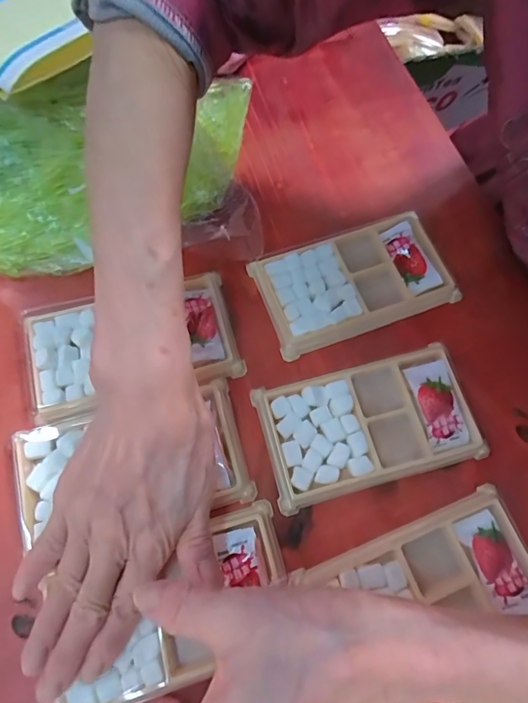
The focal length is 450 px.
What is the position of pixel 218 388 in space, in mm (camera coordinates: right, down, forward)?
(-30, 24, 295)

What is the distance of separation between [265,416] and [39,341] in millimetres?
157

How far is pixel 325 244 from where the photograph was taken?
0.329 m

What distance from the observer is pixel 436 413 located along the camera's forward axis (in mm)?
285

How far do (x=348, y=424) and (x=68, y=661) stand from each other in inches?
7.73

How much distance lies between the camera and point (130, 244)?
0.222 metres

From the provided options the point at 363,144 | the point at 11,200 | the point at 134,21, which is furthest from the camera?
the point at 363,144

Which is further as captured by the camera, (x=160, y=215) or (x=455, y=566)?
(x=455, y=566)

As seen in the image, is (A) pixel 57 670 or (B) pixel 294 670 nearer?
(B) pixel 294 670

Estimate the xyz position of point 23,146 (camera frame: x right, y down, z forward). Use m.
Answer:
(-0.181, -0.155, 0.336)

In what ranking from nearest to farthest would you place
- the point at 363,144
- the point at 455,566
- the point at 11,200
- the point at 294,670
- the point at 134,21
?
the point at 294,670
the point at 134,21
the point at 455,566
the point at 11,200
the point at 363,144

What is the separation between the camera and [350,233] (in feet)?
1.097

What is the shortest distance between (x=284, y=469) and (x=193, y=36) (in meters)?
0.238

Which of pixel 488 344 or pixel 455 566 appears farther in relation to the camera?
pixel 488 344

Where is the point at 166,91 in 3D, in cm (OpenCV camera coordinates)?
(-4.8, -12.7, 21.7)

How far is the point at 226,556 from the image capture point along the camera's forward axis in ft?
0.837

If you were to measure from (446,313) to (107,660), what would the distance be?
29.8 centimetres

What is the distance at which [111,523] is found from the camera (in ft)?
0.727

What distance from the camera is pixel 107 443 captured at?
0.225 meters

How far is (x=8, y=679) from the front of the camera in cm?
23.8

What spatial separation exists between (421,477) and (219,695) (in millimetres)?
170

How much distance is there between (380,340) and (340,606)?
0.183 metres

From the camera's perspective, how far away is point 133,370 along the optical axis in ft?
0.711
